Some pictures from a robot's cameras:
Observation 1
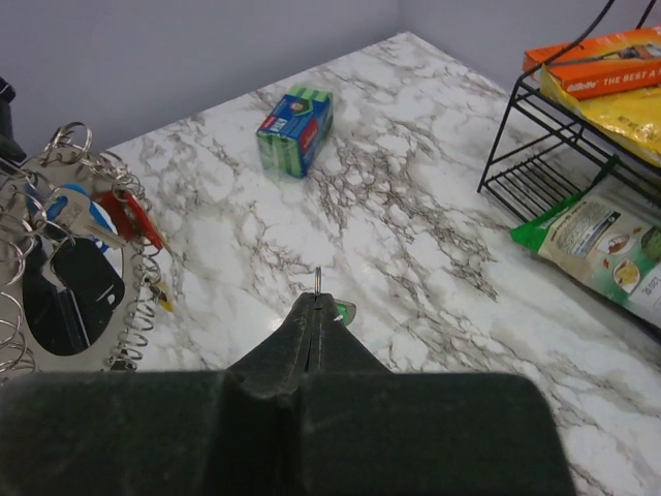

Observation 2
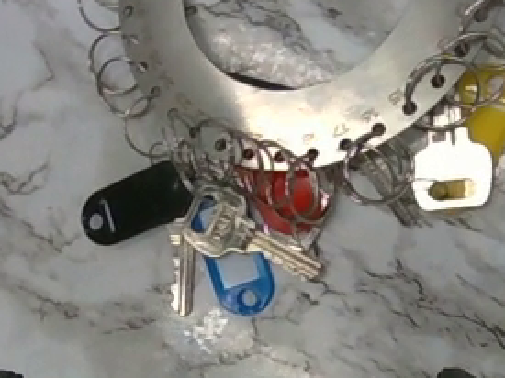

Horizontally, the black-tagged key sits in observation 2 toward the left.
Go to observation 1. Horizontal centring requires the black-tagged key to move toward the right.
